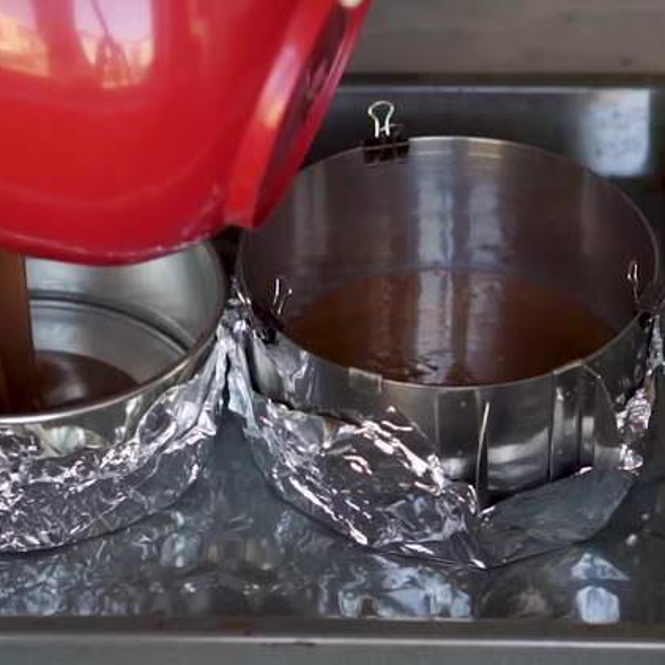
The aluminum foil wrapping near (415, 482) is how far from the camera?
4.0 ft.
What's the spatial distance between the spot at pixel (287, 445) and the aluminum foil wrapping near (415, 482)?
0.2 ft.
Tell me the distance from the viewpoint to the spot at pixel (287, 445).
4.1 ft.
